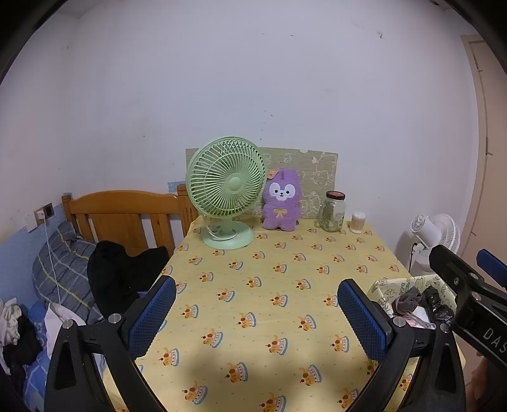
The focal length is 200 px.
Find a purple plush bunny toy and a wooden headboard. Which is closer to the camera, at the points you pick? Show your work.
Purple plush bunny toy: pixel (282, 190), depth ≈ 67.1 cm
Wooden headboard: pixel (115, 212), depth ≈ 78.7 cm
Compare the depths: 67.1 < 78.7
Closer to the camera: purple plush bunny toy
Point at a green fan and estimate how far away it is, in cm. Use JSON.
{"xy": [226, 173], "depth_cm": 45.4}
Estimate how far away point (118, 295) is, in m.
0.604
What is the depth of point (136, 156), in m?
0.701
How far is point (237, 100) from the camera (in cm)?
61.6
